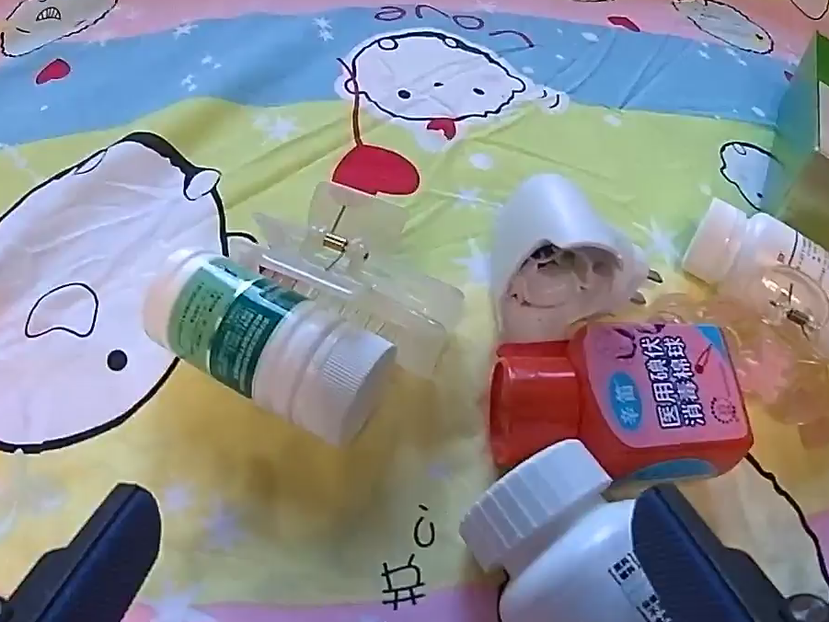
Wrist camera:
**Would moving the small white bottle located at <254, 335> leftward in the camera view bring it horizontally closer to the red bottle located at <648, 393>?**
No

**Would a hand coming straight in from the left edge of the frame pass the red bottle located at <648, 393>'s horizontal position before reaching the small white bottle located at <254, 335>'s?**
No

